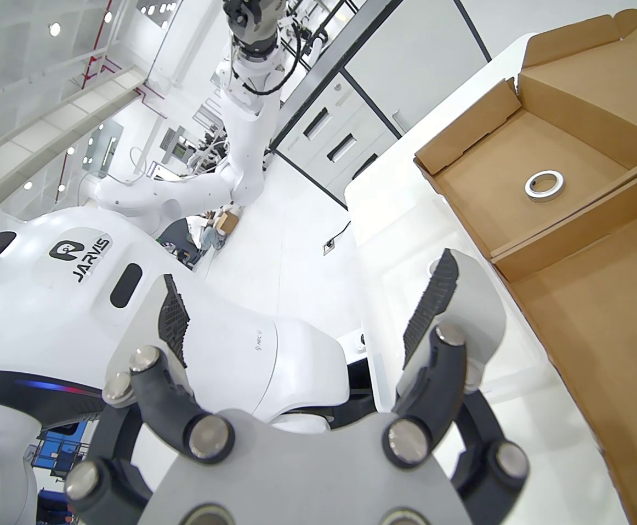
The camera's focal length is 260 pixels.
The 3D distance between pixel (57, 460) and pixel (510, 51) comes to 542cm.
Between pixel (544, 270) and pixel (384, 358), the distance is 26cm.
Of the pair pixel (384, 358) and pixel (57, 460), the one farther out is pixel (57, 460).
